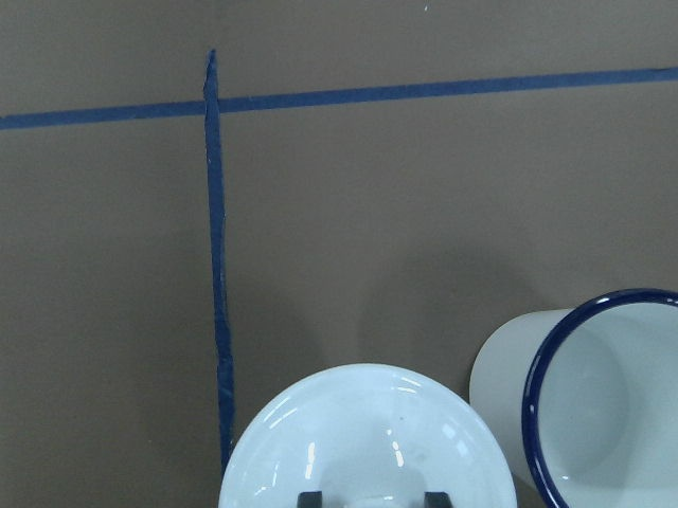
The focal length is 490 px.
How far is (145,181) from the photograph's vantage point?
30.4 cm

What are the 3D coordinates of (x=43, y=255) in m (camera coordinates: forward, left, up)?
(0.296, 0.178, 0.001)

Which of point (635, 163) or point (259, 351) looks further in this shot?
point (635, 163)

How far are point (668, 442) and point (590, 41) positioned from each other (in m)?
0.25

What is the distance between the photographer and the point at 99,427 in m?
0.28

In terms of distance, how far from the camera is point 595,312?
20.1cm

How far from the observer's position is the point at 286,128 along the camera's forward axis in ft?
1.02

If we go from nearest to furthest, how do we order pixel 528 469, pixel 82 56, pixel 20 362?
1. pixel 528 469
2. pixel 20 362
3. pixel 82 56

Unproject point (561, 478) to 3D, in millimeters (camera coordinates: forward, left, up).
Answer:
(271, -123, -123)

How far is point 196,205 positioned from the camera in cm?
30.3

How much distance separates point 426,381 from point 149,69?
0.26 m

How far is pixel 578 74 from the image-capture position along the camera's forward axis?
1.065ft

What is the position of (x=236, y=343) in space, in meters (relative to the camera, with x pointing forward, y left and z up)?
(0.291, 0.061, -0.051)

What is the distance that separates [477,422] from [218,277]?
0.17 m

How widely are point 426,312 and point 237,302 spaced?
0.11 meters

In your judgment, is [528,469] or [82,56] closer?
[528,469]

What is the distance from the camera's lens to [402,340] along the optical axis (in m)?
0.29

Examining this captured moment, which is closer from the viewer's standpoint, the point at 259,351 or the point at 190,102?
the point at 259,351

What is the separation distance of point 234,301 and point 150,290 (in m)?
0.05

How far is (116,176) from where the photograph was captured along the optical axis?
30.4cm

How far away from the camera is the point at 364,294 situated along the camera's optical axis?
298mm

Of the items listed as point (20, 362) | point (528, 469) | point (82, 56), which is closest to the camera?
point (528, 469)

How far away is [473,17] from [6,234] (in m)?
0.33
